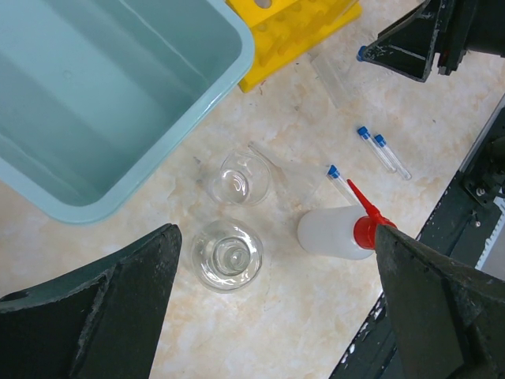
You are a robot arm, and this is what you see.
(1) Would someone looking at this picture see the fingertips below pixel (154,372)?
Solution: No.
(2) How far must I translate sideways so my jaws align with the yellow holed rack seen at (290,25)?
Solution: 1.7cm right.
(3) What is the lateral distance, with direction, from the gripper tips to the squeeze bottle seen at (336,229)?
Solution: I'd say 6.4cm right.
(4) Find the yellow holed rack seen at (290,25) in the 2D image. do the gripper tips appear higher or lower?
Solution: The gripper tips are lower in the 2D image.
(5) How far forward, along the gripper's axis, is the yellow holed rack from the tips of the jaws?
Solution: 34.4cm or so.
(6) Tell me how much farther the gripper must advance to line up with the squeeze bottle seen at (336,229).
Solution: Approx. 12.2cm.
